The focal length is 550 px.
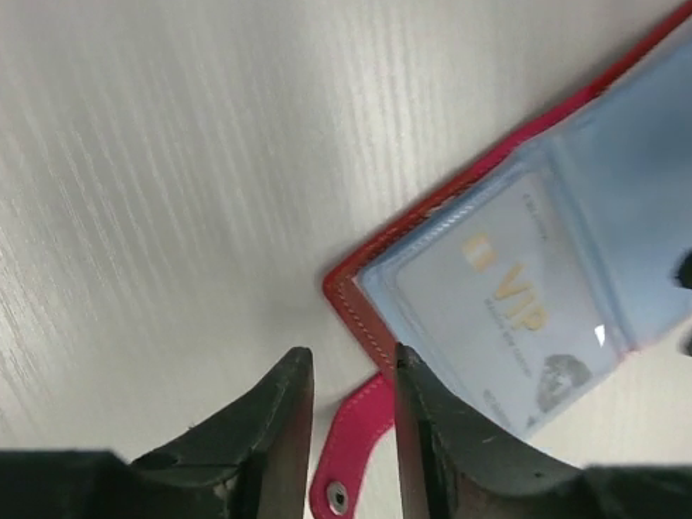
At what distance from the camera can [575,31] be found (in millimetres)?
168

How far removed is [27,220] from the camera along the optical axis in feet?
0.46

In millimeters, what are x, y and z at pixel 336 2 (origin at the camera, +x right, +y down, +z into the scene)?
(-3, -67, 146)

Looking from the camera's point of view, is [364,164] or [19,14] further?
[364,164]

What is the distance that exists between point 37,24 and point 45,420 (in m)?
0.10

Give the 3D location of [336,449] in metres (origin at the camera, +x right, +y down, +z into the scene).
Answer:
(-0.003, 0.059, 0.169)

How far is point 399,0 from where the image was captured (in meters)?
0.15

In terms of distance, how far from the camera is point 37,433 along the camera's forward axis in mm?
156

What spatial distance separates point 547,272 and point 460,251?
0.111 feet

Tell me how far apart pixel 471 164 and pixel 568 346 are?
7.6 cm

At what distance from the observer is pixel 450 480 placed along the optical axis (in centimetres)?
6.3

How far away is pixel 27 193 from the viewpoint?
0.14m

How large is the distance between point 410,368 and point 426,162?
7.0 cm

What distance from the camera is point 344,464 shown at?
16.8 centimetres

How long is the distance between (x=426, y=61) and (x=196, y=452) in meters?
0.12

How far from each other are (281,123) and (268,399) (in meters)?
0.08

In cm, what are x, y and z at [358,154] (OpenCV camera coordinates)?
(0.4, -3.0, 16.0)

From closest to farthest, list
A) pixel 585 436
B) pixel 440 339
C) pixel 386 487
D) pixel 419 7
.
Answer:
pixel 419 7 < pixel 440 339 < pixel 386 487 < pixel 585 436

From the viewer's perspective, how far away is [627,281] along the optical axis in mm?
193

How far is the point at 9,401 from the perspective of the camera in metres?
0.15

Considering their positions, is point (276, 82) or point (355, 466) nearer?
point (276, 82)

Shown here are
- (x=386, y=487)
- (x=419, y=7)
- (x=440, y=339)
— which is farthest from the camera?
(x=386, y=487)

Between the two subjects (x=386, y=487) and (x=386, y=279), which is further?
(x=386, y=487)
